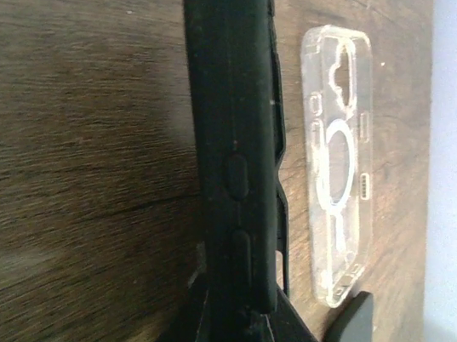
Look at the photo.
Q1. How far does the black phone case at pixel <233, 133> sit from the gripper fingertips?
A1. approx 61 mm

